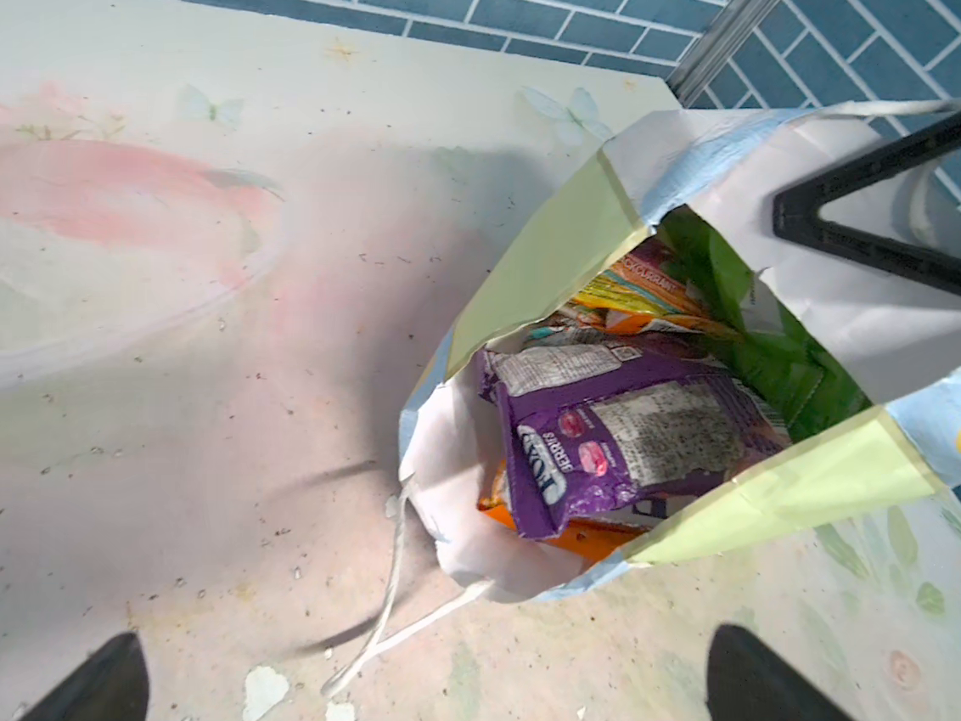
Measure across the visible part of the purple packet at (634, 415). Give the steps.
True size ≈ 8.2 cm
Edge pixels: (616, 337), (654, 496)
Size in pixels = √((654 - 616)² + (496 - 337)²) = 163 px
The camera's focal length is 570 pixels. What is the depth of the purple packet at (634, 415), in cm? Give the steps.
Distance = focal length · true size / size in pixels = 570 · 8.2 / 163 = 28.7 cm
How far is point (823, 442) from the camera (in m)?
0.192
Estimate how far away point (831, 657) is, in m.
0.381
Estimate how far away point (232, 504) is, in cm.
28.4
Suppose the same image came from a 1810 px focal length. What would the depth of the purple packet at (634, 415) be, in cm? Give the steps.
Distance = focal length · true size / size in pixels = 1810 · 8.2 / 163 = 91.1 cm
